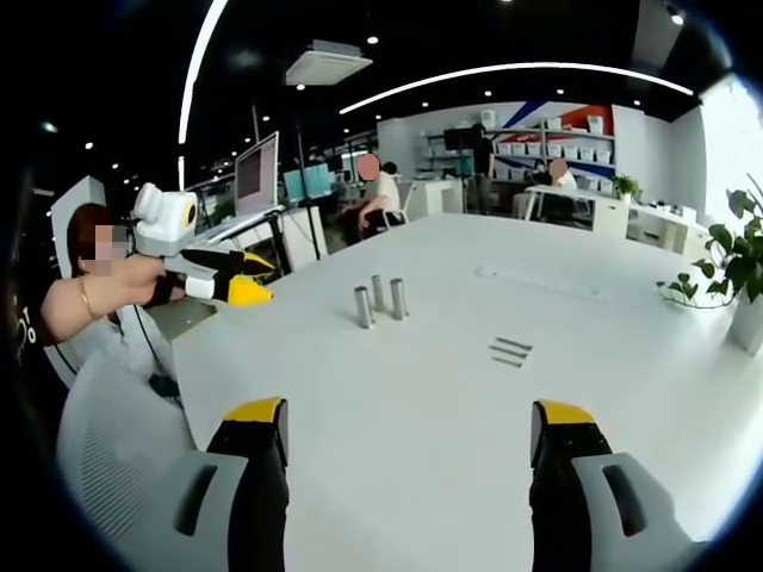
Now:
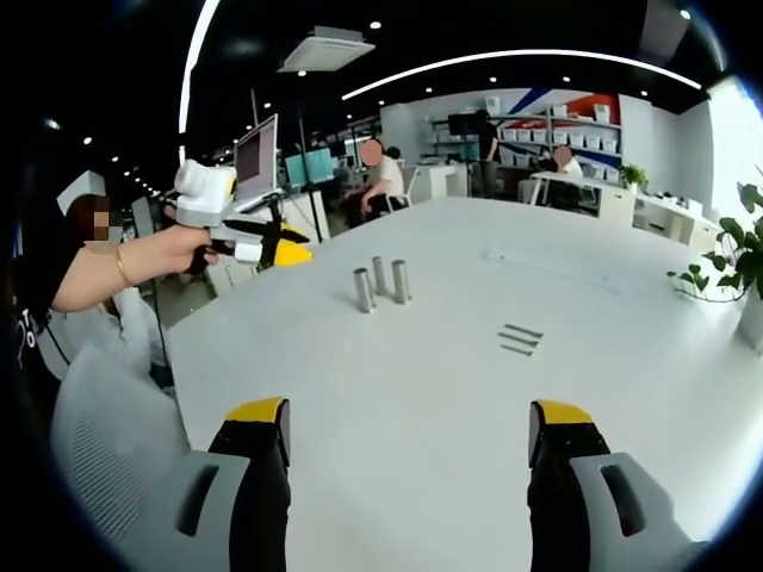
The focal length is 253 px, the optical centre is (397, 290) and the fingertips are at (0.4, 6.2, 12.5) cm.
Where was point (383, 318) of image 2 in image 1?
[381, 333]
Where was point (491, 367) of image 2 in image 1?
[483, 378]
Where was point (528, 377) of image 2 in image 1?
[519, 387]
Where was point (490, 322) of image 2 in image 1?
[482, 336]
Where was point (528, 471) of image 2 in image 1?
[530, 471]
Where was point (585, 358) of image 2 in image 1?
[574, 367]
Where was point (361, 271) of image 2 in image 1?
[361, 289]
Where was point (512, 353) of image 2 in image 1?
[503, 365]
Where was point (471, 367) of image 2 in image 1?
[464, 378]
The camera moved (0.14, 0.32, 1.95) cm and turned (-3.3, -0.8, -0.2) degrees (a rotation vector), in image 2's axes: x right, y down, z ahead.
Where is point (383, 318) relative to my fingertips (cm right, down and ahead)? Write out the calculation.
Same point in image 1: (381, 333)
Lens distortion: small
Corrected for the turn = (381, 333) rotated by (3.3, 0.8, 0.2) degrees = (385, 318)
Disparity in x = 385 − 383 = 2 px, too small to triangulate
Depth by eye ≈ 35.4 cm
Right of the camera = (x − centre x) × depth / focal length = (383 − 397) × 35.4 / 253 = -2.0 cm
Down from the camera = (y − centre y) × depth / focal length = (318 − 290) × 35.4 / 253 = 3.9 cm
Offset = (right, down, depth) − fingertips = (-2.0, 3.9, 35.4) − (0.4, 6.2, 12.5) = (-2.4, -2.3, 22.9) cm
Between the fingers? no
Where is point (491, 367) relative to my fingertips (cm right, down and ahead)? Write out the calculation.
Same point in image 1: (483, 378)
Lens distortion: small
Corrected for the turn = (483, 378) rotated by (3.3, 0.8, 0.2) degrees = (485, 363)
Disparity in x = 485 − 491 = -6 px, too small to triangulate
Depth by eye ≈ 25.2 cm
Right of the camera ≈ 10.2 cm
Down from the camera ≈ 8.4 cm
Offset = (right, down, depth) − fingertips = (10.2, 8.4, 25.2) − (0.4, 6.2, 12.5) = (9.8, 2.2, 12.7) cm
Between the fingers? no
